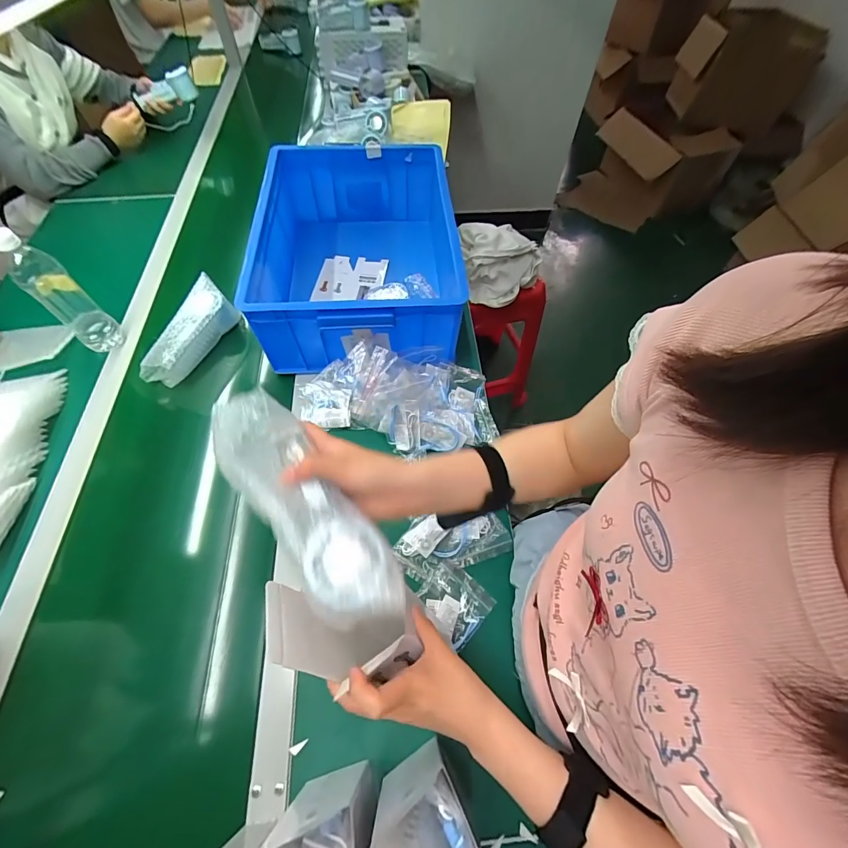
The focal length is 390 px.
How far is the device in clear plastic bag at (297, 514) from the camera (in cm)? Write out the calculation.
Endpoints: (230, 398), (384, 619)
Actual span ≈ 20.3 cm
Span in the image = √((384 - 230)² + (619 - 398)²) = 269 px
Depth = focal length · actual span / span in the image = 390 · 20.3 / 269 = 29.4 cm
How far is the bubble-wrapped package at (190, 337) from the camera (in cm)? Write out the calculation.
Endpoints: (214, 283), (147, 382)
Actual span ≈ 21.6 cm
Span in the image = √((214 - 147)² + (382 - 283)²) = 120 px
Depth = focal length · actual span / span in the image = 390 · 21.6 / 120 = 70.2 cm
